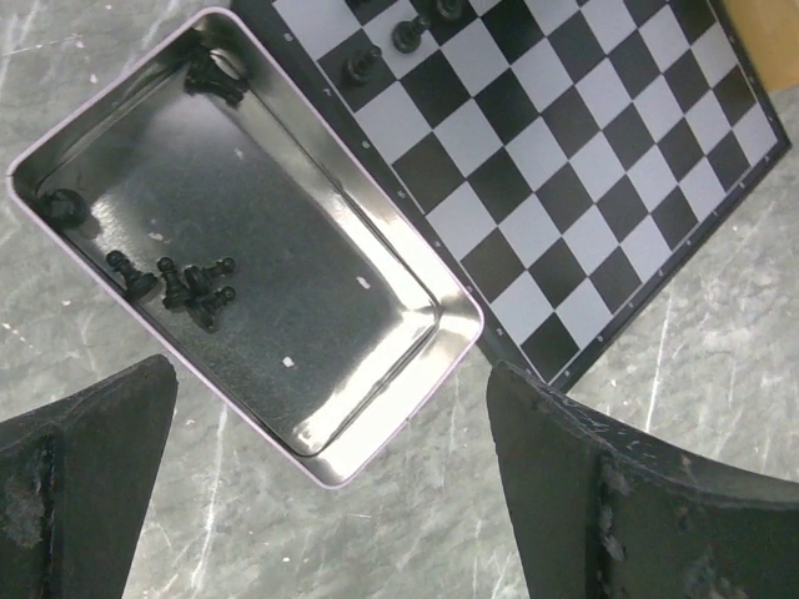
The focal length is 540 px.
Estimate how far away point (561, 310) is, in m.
0.322
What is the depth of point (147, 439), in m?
0.127
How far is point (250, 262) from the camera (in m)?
0.275
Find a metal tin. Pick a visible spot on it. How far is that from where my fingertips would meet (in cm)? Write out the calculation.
Where the fingertips would meet: at (328, 366), depth ≈ 14.9 cm
Metal tin: at (210, 180), depth ≈ 26.6 cm
Forward = object depth - fingertip depth = 26.6 - 14.9 = 11.7 cm
Right of the fingertips ≈ -6.3 cm
Down from the fingertips ≈ -7.8 cm
Distance = √(forward² + right² + down²) = √(11.7² + (-6.3)² + (-7.8)²) = 15.4 cm
